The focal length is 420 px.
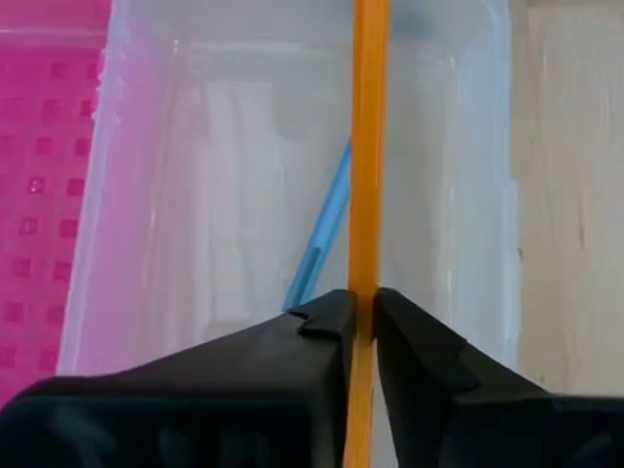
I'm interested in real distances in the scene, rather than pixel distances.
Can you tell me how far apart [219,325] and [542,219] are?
5.09 inches

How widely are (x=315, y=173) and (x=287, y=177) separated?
11 millimetres

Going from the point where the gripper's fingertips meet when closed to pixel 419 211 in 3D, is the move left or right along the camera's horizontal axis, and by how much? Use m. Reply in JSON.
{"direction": "right", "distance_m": 0.030}

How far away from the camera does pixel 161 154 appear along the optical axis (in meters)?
0.160

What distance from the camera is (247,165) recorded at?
16.7 centimetres

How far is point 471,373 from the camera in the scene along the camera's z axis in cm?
6.5

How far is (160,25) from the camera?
0.488 feet

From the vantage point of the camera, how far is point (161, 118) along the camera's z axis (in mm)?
158

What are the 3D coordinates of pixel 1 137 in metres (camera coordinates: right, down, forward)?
(-0.129, -0.040, 0.175)

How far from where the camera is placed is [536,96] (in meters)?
0.167

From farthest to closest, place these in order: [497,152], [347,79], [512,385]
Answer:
[347,79] > [497,152] > [512,385]

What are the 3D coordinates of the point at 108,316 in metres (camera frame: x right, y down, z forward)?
(-0.074, 0.030, 0.153)

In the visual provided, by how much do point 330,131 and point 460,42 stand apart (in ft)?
0.195

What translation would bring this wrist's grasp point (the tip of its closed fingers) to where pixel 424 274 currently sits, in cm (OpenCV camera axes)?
(3.1, -0.5, 4.8)

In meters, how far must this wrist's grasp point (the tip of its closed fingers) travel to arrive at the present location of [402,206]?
0.065

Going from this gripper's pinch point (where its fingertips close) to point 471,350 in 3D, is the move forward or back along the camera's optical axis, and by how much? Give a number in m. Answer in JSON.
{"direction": "back", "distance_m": 0.036}

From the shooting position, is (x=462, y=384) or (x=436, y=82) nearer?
(x=462, y=384)

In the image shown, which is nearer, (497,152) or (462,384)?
(462,384)

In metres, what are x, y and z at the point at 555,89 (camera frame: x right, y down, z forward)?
(0.098, -0.058, 0.167)

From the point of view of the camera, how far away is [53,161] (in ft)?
0.565

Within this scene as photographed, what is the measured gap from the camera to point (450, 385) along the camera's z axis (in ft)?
0.205

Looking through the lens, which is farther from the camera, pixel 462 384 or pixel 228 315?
pixel 228 315

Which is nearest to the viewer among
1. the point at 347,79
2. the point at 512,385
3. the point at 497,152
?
the point at 512,385

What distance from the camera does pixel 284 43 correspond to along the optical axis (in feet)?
0.552

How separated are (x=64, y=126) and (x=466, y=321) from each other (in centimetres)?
17.8

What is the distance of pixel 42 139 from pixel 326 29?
0.125 metres

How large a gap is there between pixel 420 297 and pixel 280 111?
0.091 metres
